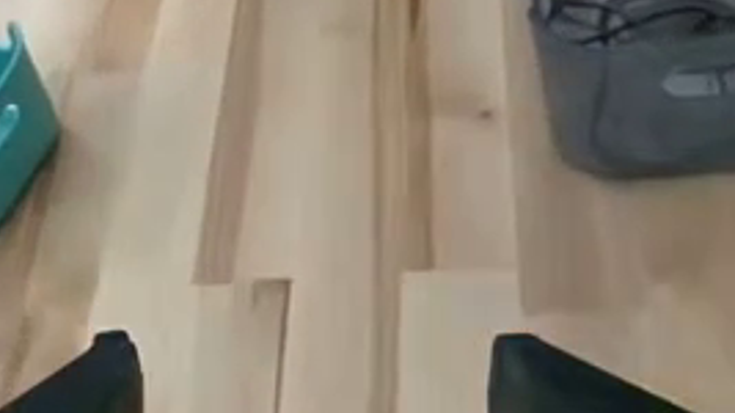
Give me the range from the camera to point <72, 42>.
46.5 cm.
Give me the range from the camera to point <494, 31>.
41.1 cm.
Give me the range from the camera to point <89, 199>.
40.0 cm.
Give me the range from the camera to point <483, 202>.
36.2 cm.
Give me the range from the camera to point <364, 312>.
34.3 cm.
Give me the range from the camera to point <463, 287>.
34.2 cm.
